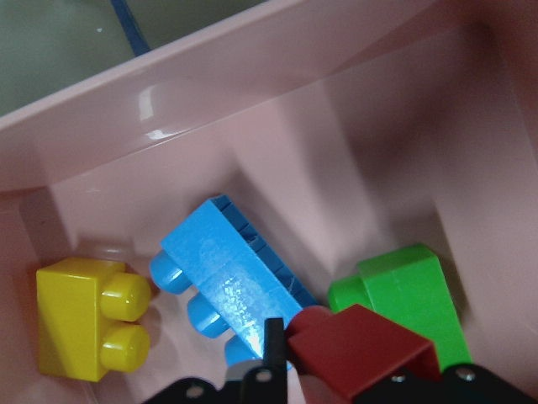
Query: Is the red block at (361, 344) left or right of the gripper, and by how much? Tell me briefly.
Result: Something like 1.7 centimeters to the right.
